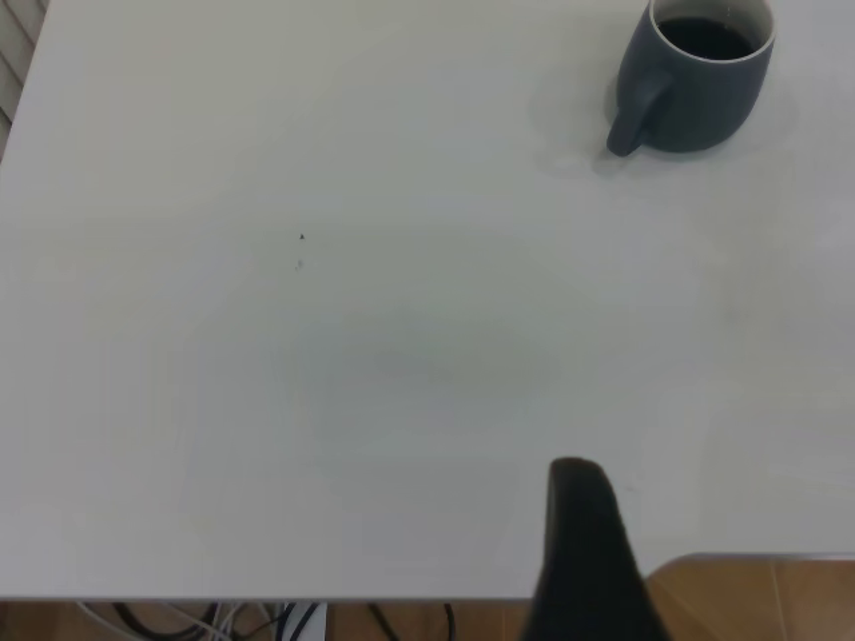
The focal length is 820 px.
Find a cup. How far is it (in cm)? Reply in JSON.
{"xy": [695, 75], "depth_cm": 50.5}
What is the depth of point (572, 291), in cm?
53.0
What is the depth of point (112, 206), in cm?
57.3
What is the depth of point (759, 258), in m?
0.536
